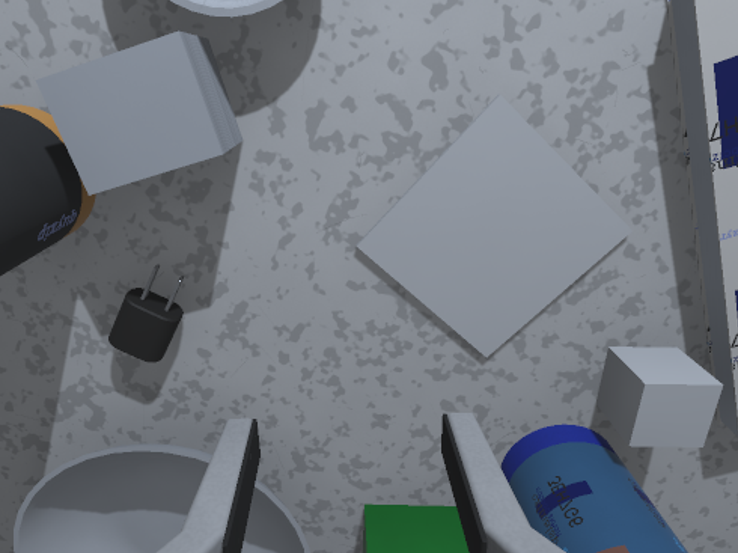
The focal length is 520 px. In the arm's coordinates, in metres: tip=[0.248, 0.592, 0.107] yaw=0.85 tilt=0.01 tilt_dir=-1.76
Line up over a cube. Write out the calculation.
Cube: at (657, 397)
Going straight down, the gripper lands at: (344, 233)
Gap right in the picture ≈ 0.143 m
Gap up in the picture ≈ -0.074 m
Picture right, in the arm's axes = (cos(yaw), sin(yaw)) = (cos(0.85), sin(0.85)) = (0.660, 0.751)
Picture up, in the arm's axes = (-sin(yaw), cos(yaw)) = (-0.751, 0.660)
Move = gap right × picture right + gap up × picture up = 0.143 × (0.660, 0.751) + (-0.074) × (-0.751, 0.660) = (0.150, 0.059) m
Goal = tip + move = (0.248, 0.592) + (0.150, 0.059) = (0.398, 0.651) m
Distance to move = √(0.150² + 0.059²) = 0.161 m
Lined up already (within 0.02 m)? 0.161 ≥ 0.02, so no
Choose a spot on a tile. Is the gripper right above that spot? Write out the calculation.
Tile: at (493, 229)
Going straight down, the gripper lands at: (344, 233)
Gap right in the picture ≈ 0.071 m
Gap up in the picture ≈ 0.000 m
Picture right, in the arm's axes = (cos(yaw), sin(yaw)) = (cos(0.85), sin(0.85)) = (0.660, 0.751)
Picture up, in the arm's axes = (-sin(yaw), cos(yaw)) = (-0.751, 0.660)
Move = gap right × picture right + gap up × picture up = 0.071 × (0.660, 0.751) + 0.000 × (-0.751, 0.660) = (0.047, 0.053) m
Goal = tip + move = (0.248, 0.592) + (0.047, 0.053) = (0.295, 0.645) m
Distance to move = √(0.047² + 0.053²) = 0.071 m
Lined up (within 0.02 m)? 0.071 ≥ 0.02, so no
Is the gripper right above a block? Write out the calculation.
Block: at (142, 110)
Going straight down, the gripper lands at: (344, 233)
Gap right in the picture ≈ -0.072 m
Gap up in the picture ≈ 0.063 m
Picture right, in the arm's axes = (cos(yaw), sin(yaw)) = (cos(0.85), sin(0.85)) = (0.660, 0.751)
Picture up, in the arm's axes = (-sin(yaw), cos(yaw)) = (-0.751, 0.660)
Move = gap right × picture right + gap up × picture up = -0.072 × (0.660, 0.751) + 0.063 × (-0.751, 0.660) = (-0.095, -0.012) m
Goal = tip + move = (0.248, 0.592) + (-0.095, -0.012) = (0.153, 0.580) m
Distance to move = √((-0.095)² + (-0.012)²) = 0.096 m
Lined up (within 0.02 m)? 0.096 ≥ 0.02, so no
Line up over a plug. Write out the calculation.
Plug: at (146, 323)
Going straight down, the gripper lands at: (344, 233)
Gap right in the picture ≈ -0.097 m
Gap up in the picture ≈ -0.036 m
Picture right, in the arm's axes = (cos(yaw), sin(yaw)) = (cos(0.85), sin(0.85)) = (0.660, 0.751)
Picture up, in the arm's axes = (-sin(yaw), cos(yaw)) = (-0.751, 0.660)
Move = gap right × picture right + gap up × picture up = -0.097 × (0.660, 0.751) + (-0.036) × (-0.751, 0.660) = (-0.037, -0.097) m
Goal = tip + move = (0.248, 0.592) + (-0.037, -0.097) = (0.211, 0.495) m
Distance to move = √((-0.037)² + (-0.097)²) = 0.104 m
Lined up already (within 0.02 m)? 0.104 ≥ 0.02, so no
